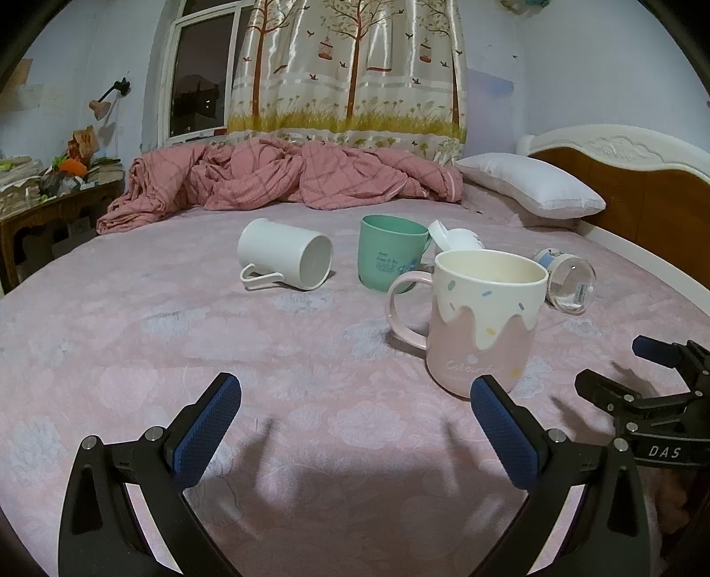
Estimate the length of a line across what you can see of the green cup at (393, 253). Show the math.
Physical size ≈ 8.0 cm
Opposite edges: (358, 250), (421, 257)
Size in the image = √((421 − 358)² + (257 − 250)²) = 63 px
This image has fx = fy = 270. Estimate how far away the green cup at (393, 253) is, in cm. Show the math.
Distance = focal length × physical size / size in the image = 270 × 8.0 / 63 = 34.3 cm
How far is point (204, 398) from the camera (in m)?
0.082
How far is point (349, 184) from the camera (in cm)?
97.5
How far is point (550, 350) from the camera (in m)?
0.216
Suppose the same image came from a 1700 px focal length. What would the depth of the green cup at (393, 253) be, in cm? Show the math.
Distance = focal length × physical size / size in the image = 1700 × 8.0 / 63 = 215.9 cm
